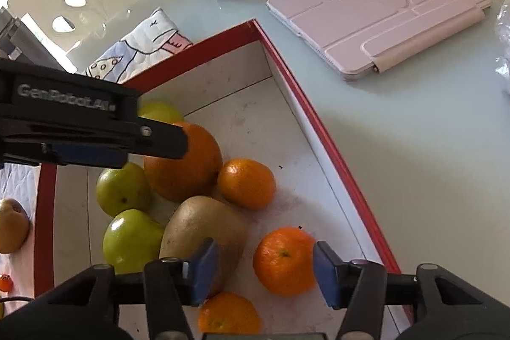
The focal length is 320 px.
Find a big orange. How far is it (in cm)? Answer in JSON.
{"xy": [282, 258], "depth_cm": 17.3}
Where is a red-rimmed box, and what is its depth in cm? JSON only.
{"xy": [231, 84], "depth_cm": 27.6}
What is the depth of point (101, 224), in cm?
25.7
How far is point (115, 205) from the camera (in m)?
0.22
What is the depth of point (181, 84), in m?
0.26
